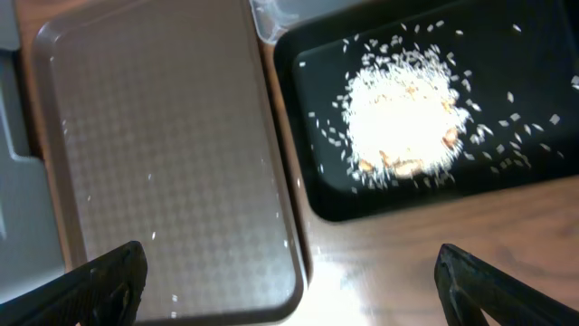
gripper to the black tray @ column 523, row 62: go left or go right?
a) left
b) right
b)
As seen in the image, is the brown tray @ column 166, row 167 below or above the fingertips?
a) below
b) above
b)
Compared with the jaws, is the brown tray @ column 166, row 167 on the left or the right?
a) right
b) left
b)
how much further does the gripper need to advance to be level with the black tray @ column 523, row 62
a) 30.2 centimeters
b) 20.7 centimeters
b)
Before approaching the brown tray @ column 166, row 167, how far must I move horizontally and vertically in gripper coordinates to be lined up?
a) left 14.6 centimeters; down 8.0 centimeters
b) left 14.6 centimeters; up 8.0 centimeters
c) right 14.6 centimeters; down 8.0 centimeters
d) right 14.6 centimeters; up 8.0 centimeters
a)
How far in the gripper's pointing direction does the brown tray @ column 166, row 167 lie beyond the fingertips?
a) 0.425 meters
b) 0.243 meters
b)
